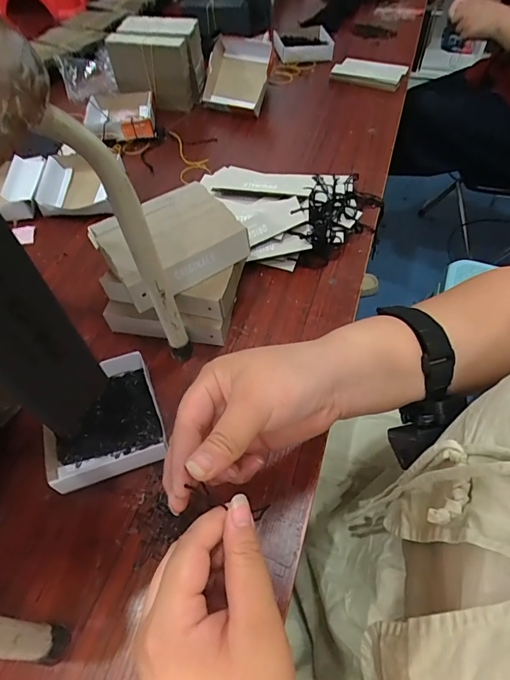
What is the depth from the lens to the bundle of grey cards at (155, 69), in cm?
70.4
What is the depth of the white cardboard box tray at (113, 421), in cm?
37.6
